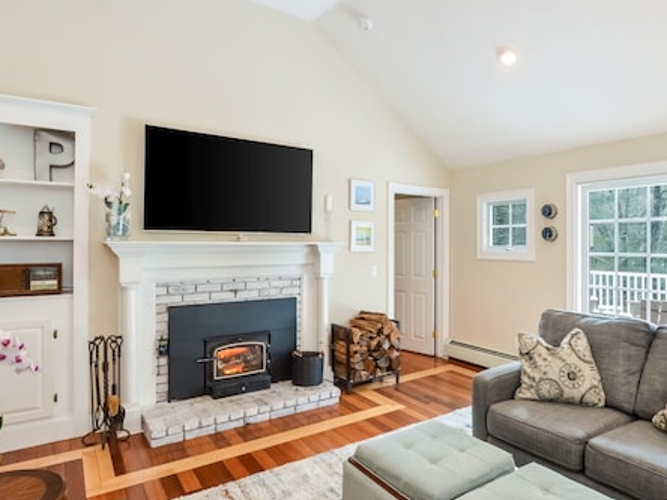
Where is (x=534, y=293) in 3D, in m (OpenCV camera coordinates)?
(2.13, 0.46, 4.58)

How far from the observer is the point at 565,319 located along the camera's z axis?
2934 millimetres

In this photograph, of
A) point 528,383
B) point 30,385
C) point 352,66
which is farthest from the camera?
point 352,66

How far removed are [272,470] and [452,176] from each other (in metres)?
4.00

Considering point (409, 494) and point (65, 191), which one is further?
point (65, 191)

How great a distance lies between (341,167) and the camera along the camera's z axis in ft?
15.4

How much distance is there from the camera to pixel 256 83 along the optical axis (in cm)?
417

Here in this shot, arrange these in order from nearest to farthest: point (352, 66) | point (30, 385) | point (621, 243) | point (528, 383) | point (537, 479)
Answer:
point (537, 479), point (528, 383), point (30, 385), point (621, 243), point (352, 66)

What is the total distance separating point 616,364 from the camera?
2561 millimetres

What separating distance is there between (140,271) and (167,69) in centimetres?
166

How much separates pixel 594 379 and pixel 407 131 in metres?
3.44

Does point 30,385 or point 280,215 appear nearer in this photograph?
point 30,385

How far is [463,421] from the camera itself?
3.60 metres

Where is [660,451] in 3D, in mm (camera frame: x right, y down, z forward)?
(1508, 926, 1977)

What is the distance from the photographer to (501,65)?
3655mm

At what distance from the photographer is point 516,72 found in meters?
3.65

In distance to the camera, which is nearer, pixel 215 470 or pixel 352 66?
pixel 215 470

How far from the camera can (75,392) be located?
346 cm

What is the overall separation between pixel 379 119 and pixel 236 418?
3299 millimetres

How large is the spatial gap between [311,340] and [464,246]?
2235mm

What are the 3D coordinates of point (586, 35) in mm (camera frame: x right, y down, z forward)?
(1831, -1553, 3017)

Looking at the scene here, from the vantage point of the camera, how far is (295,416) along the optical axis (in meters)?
3.81

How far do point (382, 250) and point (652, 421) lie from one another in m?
3.09
